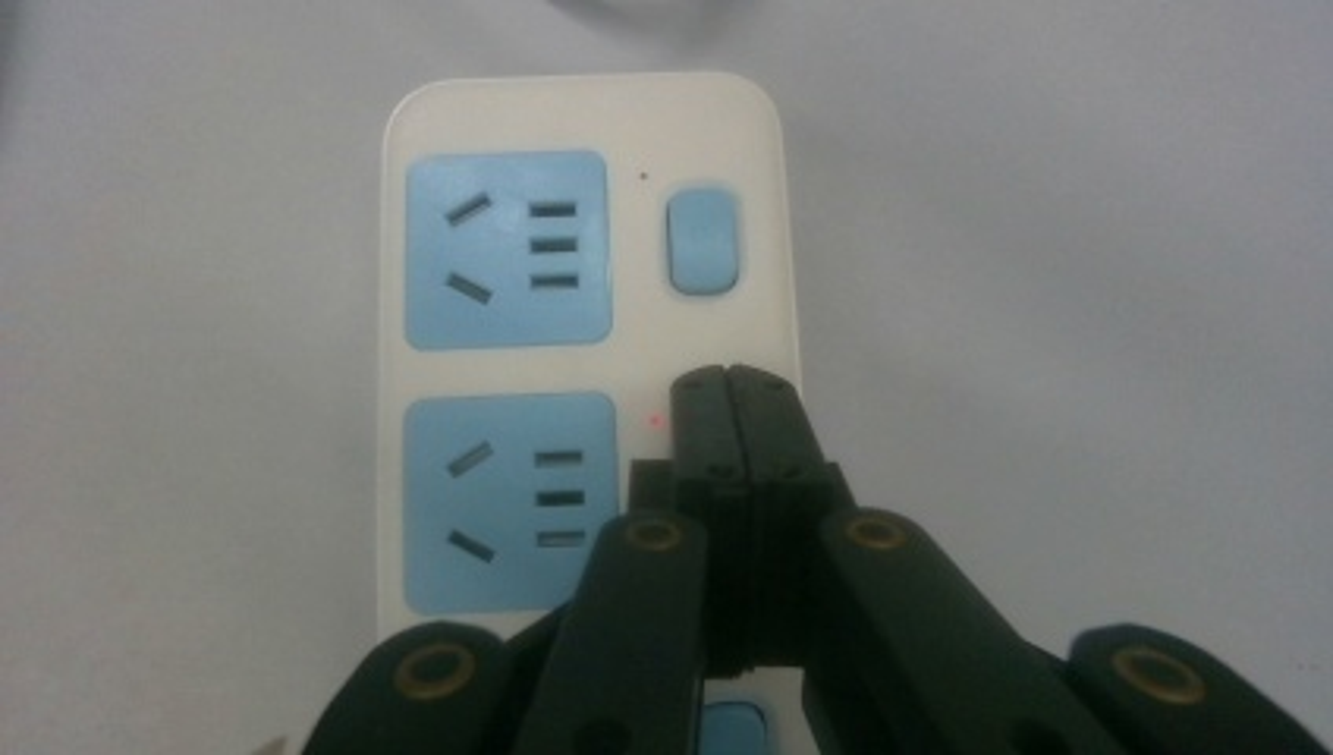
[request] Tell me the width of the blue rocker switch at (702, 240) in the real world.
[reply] 1.2 cm
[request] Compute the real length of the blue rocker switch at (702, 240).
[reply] 1.9 cm
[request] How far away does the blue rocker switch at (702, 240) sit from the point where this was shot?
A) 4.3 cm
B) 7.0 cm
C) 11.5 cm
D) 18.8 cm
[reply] C
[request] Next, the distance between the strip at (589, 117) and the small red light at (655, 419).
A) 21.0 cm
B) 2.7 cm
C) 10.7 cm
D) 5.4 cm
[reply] D
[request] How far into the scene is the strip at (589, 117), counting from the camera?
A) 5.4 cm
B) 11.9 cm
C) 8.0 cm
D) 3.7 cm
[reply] B
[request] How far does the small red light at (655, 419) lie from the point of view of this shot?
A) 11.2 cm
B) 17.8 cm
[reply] A
